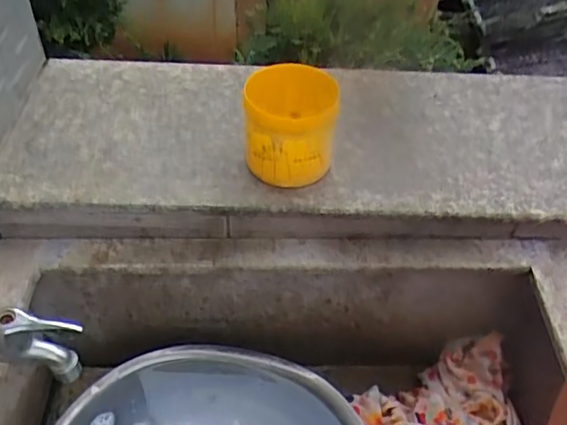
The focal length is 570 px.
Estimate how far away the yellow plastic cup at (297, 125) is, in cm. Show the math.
Endpoints: (290, 63), (290, 187)
Actual size: about 12.8 cm
Size in pixels = 187 - 63 = 124 px
Depth = focal length * actual size / size in pixels = 570 * 12.8 / 124 = 58.8 cm
